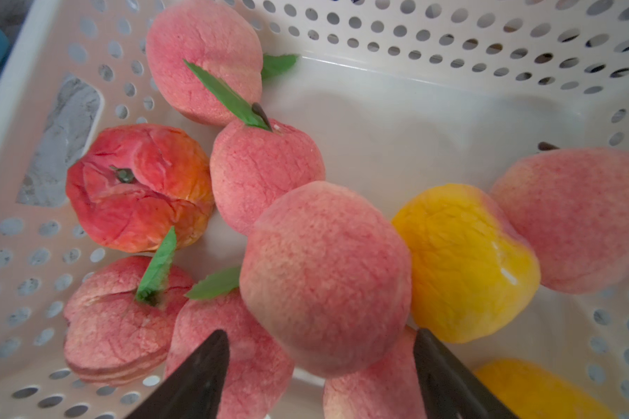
lateral move to align with the white perforated plastic basket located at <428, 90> = 7.8 centimeters right
the white perforated plastic basket camera range = 17.6 centimeters
sensor-to-peach located at <127, 211> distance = 11.7 centimeters
the peach located at <127, 211> lateral displacement from the gripper axis = 9.8 centimeters left
Hand cam up/down from the gripper's centerline for the peach located at <127, 211> = up
TCP vertical move in camera frame for the white perforated plastic basket = up
